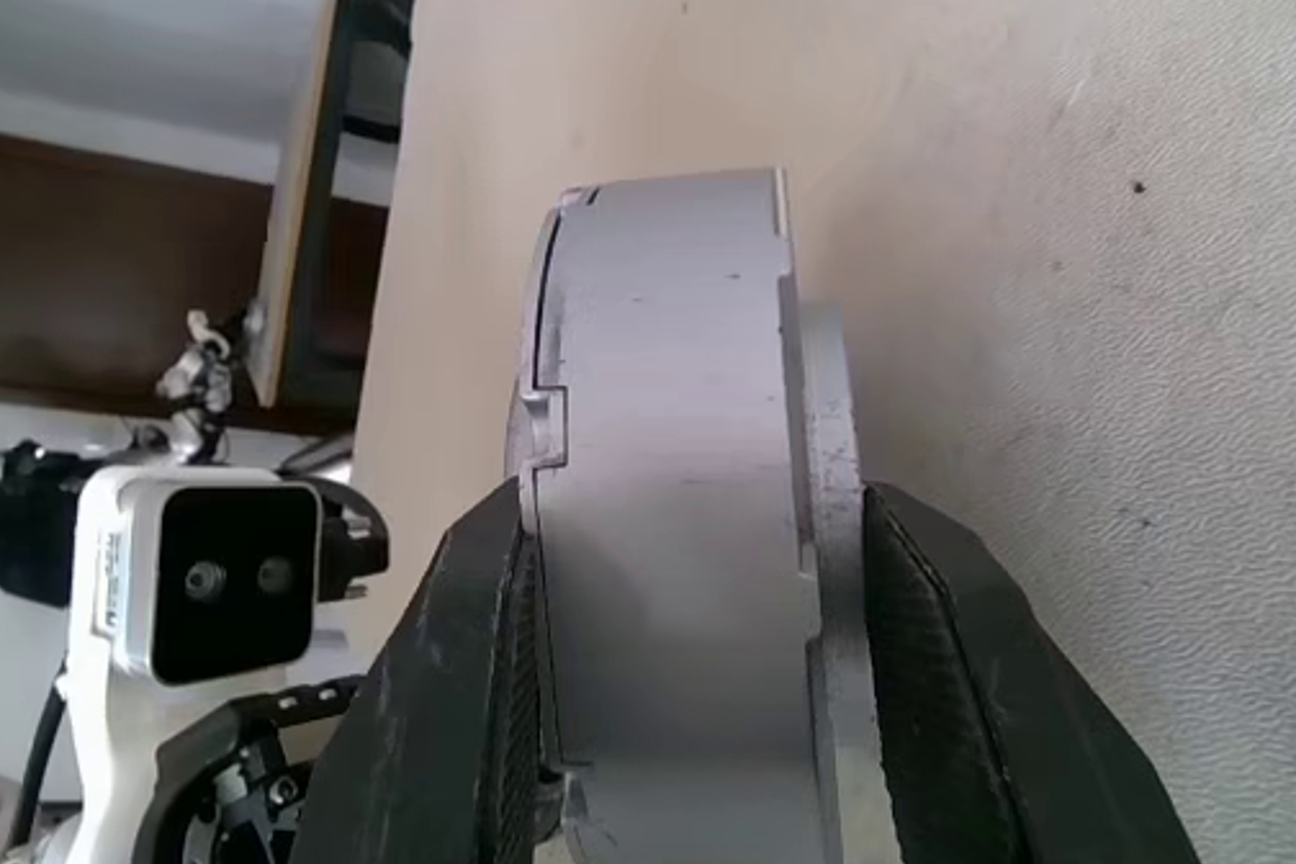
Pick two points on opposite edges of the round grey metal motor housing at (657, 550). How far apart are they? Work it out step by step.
Real span ≈ 2.9 cm
Endpoints: (542, 561), (857, 532)
Span in the image = sqrt((857 - 542)^2 + (561 - 532)^2) = 316 px
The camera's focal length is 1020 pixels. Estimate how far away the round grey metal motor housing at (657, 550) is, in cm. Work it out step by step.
Distance = focal length * real span / span in the image = 1020 * 2.9 / 316 = 9.4 cm
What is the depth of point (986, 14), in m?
0.164
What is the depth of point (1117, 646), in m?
0.127
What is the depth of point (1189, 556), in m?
0.120
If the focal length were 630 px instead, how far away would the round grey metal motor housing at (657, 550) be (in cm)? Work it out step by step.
Distance = focal length * real span / span in the image = 630 * 2.9 / 316 = 5.8 cm
